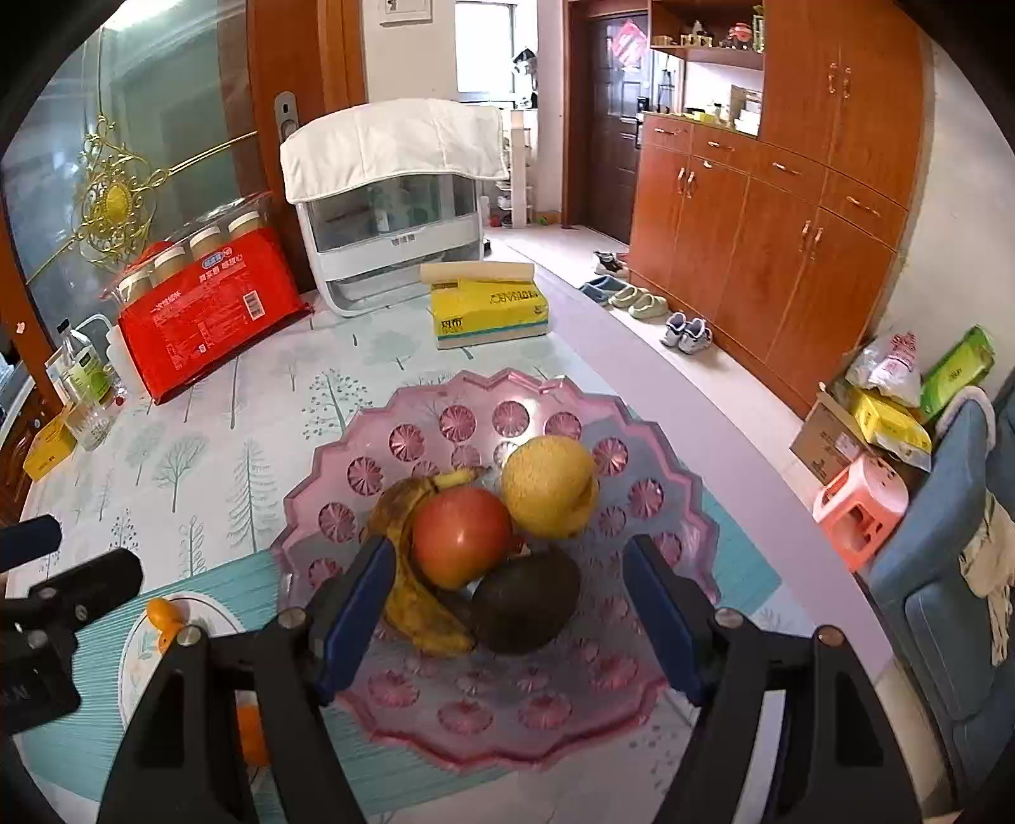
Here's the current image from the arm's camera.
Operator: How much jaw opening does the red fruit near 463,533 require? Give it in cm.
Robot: Close to 6.6 cm.
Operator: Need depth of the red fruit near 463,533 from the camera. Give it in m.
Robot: Approximately 0.223 m.
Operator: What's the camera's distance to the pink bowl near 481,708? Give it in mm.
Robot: It's roughly 173 mm from the lens.
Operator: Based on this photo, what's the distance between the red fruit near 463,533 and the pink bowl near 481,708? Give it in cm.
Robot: Best guess: 10.4 cm.
